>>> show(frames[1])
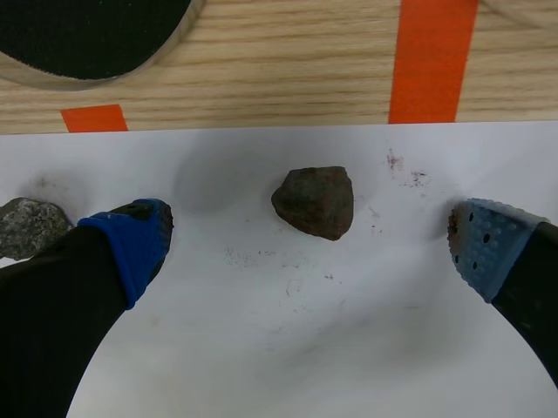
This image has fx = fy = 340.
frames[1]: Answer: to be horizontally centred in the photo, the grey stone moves right.
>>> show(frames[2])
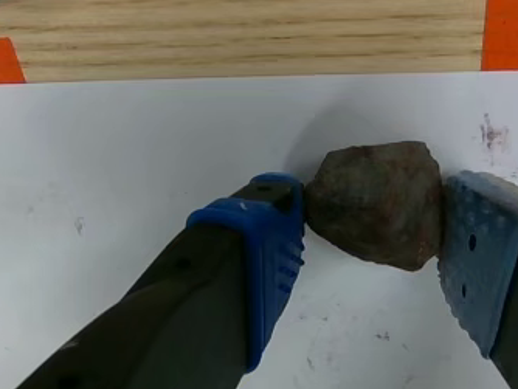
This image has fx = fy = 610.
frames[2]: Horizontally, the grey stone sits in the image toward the right.
